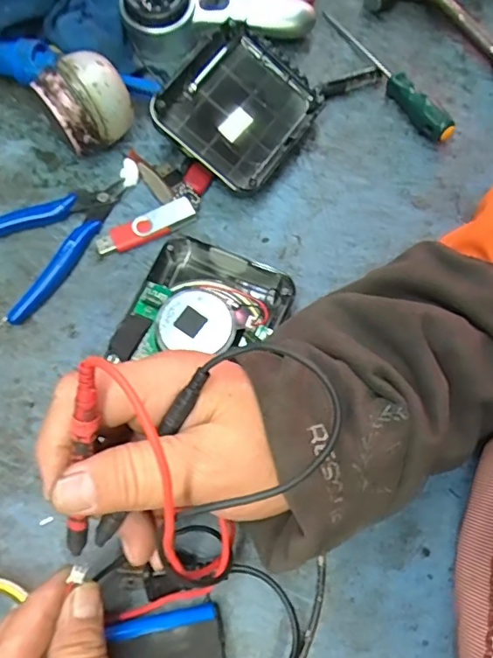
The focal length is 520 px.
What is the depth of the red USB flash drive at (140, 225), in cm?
37.3
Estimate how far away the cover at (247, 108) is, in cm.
38.3
